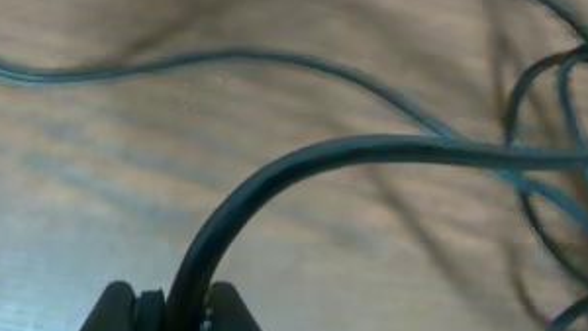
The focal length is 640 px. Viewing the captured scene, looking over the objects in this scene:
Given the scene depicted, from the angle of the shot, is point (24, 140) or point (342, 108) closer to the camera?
point (24, 140)

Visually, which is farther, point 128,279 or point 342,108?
point 342,108

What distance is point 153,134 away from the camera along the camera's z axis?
0.858ft

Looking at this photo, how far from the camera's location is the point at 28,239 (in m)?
0.25

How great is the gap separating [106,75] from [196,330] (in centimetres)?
19.1

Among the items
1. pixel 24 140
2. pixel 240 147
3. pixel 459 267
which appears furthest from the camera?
pixel 459 267

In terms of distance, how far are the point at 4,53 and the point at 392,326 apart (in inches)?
7.81

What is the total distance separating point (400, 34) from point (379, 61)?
0.02 m

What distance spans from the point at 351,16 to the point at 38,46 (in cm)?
13.7

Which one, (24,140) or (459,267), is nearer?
(24,140)

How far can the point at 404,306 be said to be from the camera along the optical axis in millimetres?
288

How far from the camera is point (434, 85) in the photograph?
0.967 feet

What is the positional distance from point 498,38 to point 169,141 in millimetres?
156

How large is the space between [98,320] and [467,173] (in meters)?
0.24

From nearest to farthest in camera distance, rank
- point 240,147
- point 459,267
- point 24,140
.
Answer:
1. point 24,140
2. point 240,147
3. point 459,267

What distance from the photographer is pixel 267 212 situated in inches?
10.76

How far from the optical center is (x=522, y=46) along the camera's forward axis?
30.7cm

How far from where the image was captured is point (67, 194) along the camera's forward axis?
0.826 ft

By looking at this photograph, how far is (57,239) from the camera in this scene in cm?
25.0

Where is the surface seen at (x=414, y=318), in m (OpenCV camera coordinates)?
(0.048, 0.063, 0.289)

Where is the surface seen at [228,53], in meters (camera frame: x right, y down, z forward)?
(-0.029, -0.048, 0.270)

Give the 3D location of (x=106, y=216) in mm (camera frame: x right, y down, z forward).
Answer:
(-77, 21, 256)

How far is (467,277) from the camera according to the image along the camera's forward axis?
0.970 feet
